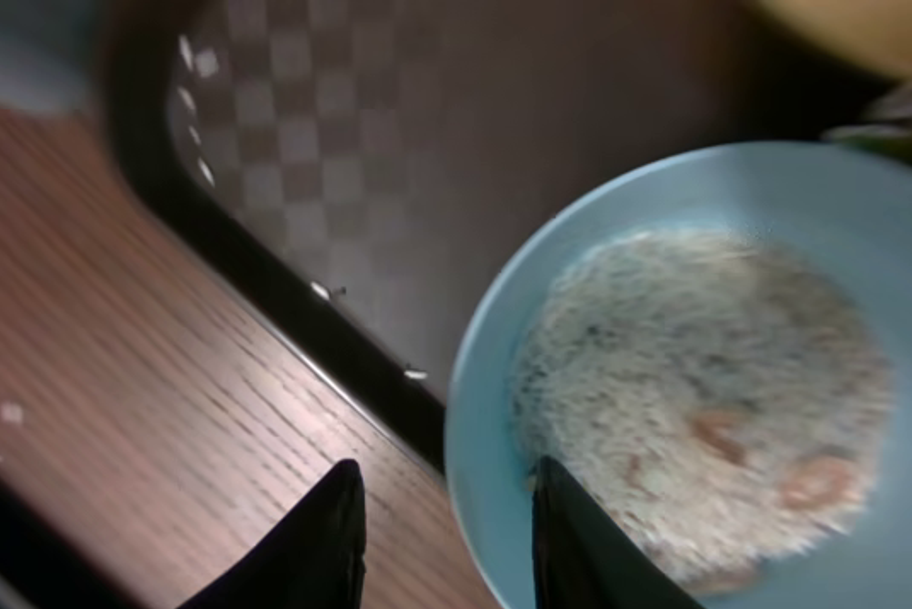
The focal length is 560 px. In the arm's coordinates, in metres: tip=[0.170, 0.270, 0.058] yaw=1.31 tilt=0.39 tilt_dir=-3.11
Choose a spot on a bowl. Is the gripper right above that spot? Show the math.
Bowl: at (887, 232)
Spot straight below the gripper: (454, 459)
Offset right in the image ≈ 0.091 m
Offset up in the image ≈ 0.050 m
Image right, in the arm's axes = (cos(yaw), sin(yaw)) = (cos(1.31), sin(1.31)) = (0.258, 0.966)
Image up, in the arm's axes = (-sin(yaw), cos(yaw)) = (-0.966, 0.258)
Move = offset right * image right + offset up * image up = 0.091 * (0.258, 0.966) + 0.050 * (-0.966, 0.258) = (-0.025, 0.101) m
Target = tip + move = (0.170, 0.270) + (-0.025, 0.101) = (0.145, 0.371) m
Length of the move = sqrt((-0.025)^2 + 0.101^2) = 0.104 m
Lined up (within 0.02 m)? 0.104 >= 0.02, so no
